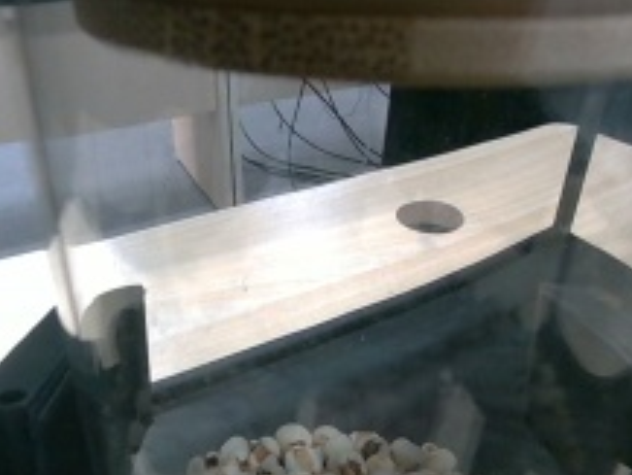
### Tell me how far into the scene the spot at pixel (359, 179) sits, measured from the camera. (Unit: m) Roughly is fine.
0.05

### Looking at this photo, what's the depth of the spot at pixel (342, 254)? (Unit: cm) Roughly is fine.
5

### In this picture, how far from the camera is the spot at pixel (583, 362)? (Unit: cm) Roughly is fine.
6

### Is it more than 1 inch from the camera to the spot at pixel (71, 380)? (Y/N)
Y

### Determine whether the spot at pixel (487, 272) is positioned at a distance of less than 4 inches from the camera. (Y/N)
Y

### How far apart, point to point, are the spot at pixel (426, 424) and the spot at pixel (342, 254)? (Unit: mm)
19

